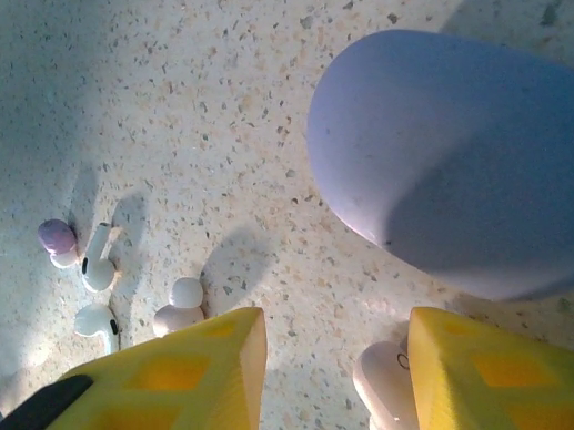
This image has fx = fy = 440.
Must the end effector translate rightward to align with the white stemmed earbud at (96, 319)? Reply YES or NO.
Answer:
NO
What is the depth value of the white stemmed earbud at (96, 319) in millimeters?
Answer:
It's about 208 mm away.
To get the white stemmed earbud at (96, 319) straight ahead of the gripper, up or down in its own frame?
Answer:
Move the gripper down.
